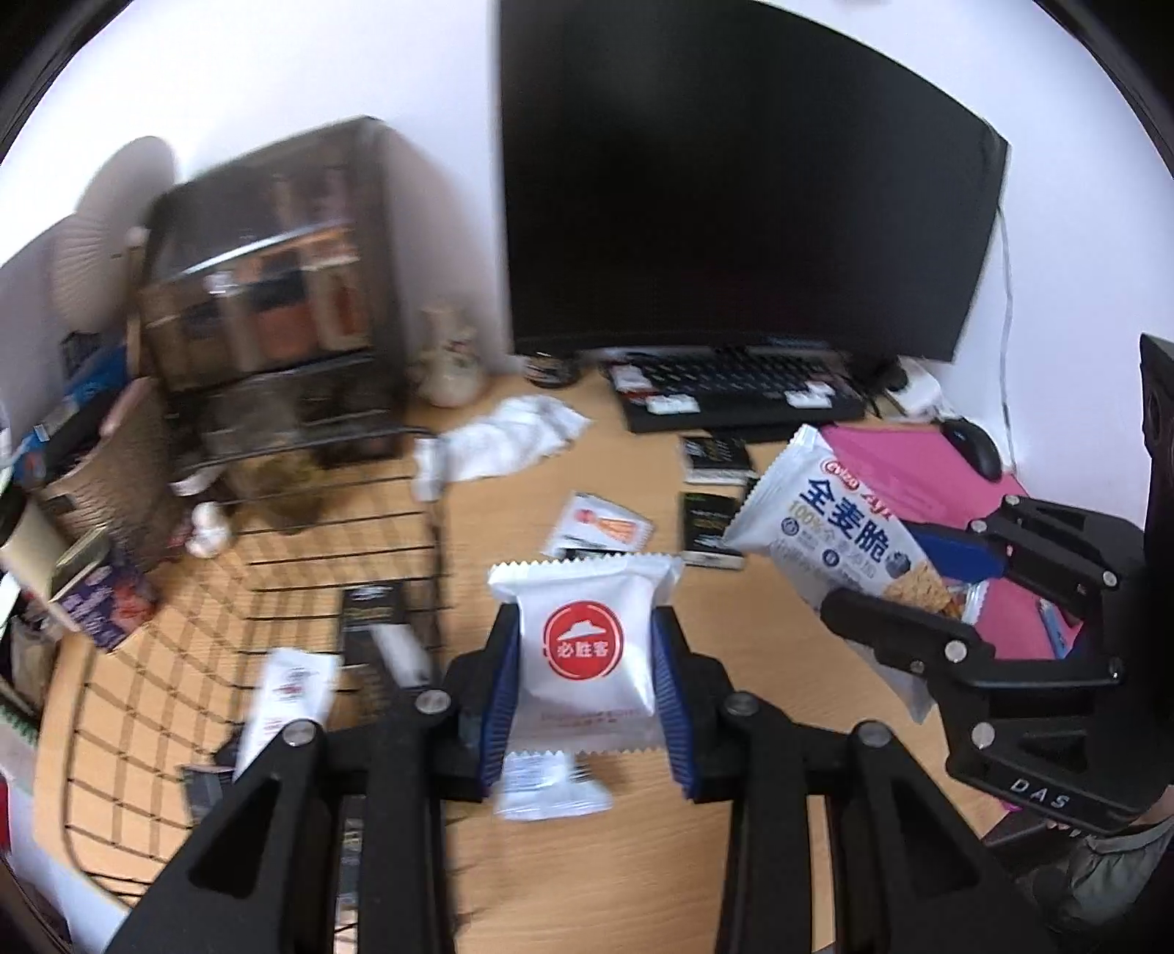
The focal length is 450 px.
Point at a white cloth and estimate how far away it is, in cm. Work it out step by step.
Pixel: (532, 428)
Opposite edges: (483, 416), (509, 472)
Size in the image = √((509 − 483)² + (472 − 416)²) = 62 px
Real size ≈ 5.5 cm
Depth = focal length × real size ÷ size in the image = 450 × 5.5 ÷ 62 = 39.9 cm
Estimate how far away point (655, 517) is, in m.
0.356
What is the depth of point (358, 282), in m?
0.288
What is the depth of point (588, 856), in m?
0.181
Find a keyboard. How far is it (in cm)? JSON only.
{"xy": [752, 398], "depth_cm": 44.8}
